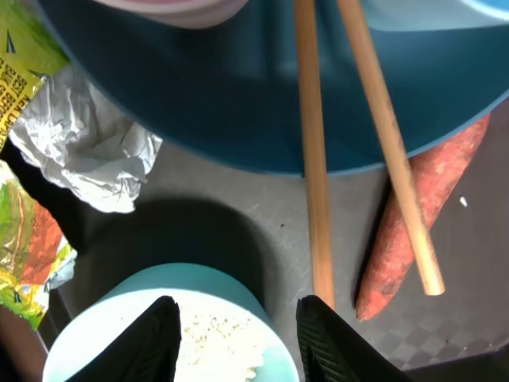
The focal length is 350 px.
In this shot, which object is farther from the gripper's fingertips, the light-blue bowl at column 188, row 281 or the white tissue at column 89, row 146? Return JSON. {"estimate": "white tissue"}
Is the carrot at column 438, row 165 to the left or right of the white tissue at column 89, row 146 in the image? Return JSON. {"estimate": "right"}
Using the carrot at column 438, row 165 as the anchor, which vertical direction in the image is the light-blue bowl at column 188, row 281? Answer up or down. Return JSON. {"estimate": "down"}
